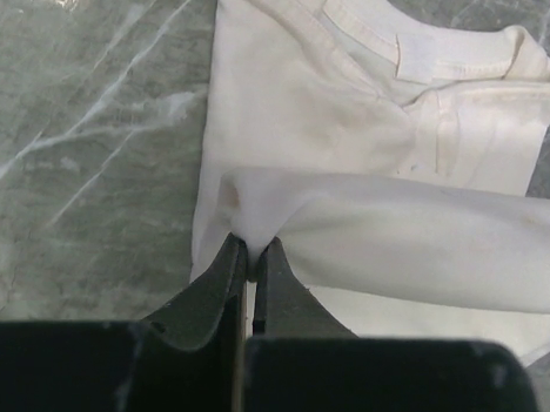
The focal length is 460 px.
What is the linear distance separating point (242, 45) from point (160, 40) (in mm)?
39

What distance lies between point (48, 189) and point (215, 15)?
0.11 metres

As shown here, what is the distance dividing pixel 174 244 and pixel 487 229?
0.15 m

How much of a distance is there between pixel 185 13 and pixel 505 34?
0.20 m

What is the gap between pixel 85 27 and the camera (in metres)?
0.19

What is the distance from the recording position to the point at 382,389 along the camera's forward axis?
0.104 ft

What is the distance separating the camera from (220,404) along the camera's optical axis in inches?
2.45

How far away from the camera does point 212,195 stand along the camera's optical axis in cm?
23.2

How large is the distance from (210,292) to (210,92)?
0.479ft

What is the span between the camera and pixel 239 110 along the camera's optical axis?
227 mm

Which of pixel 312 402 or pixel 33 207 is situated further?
pixel 33 207

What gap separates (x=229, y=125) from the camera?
22.6 cm

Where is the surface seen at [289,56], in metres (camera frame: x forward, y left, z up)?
(0.230, -0.007, 0.075)

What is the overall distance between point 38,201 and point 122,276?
5.5cm

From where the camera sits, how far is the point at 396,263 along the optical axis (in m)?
0.16

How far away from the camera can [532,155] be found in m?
0.33

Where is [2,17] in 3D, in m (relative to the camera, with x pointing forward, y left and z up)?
(0.179, 0.108, 0.075)

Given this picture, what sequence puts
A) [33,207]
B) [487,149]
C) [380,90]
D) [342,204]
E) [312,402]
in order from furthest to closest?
1. [487,149]
2. [380,90]
3. [33,207]
4. [342,204]
5. [312,402]

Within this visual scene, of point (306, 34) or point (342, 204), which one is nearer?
point (342, 204)

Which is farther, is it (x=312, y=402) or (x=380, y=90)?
(x=380, y=90)

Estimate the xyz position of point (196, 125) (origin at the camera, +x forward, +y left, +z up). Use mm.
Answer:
(225, 38, 40)

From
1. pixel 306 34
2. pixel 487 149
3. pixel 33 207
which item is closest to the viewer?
pixel 33 207

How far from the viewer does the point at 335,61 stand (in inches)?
9.37
